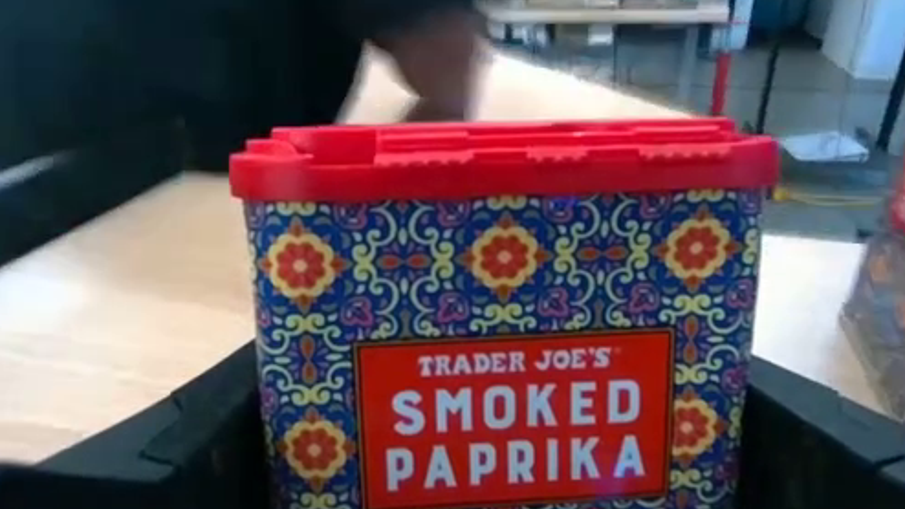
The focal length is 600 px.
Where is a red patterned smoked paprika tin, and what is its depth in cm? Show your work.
Location: (510, 262)
Opposite edges: (259, 348), (748, 348)
Span in pixels = 748 - 259 = 489 px
True span ≈ 5.3 cm
Depth = focal length * true span / span in pixels = 600 * 5.3 / 489 = 6.5 cm
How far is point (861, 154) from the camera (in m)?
2.524
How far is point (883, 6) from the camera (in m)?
3.120
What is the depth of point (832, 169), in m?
2.559
